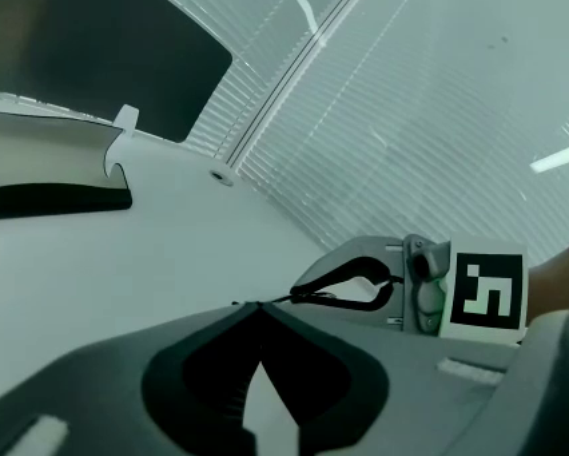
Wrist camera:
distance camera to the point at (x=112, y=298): 0.111 metres.
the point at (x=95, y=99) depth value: 0.206 metres.
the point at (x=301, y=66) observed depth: 0.508 metres.
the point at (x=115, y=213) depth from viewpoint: 0.160 metres.
